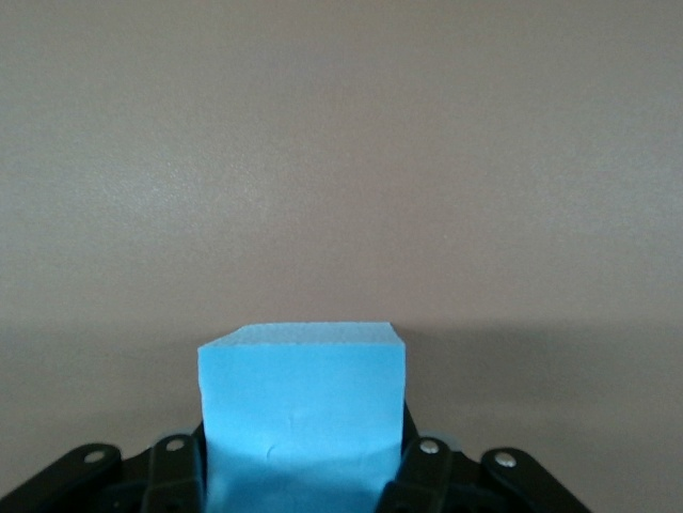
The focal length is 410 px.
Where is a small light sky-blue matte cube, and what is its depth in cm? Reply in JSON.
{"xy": [302, 398], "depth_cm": 11.8}
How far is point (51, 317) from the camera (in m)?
0.172
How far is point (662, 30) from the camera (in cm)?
17.6
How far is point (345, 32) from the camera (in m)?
0.176
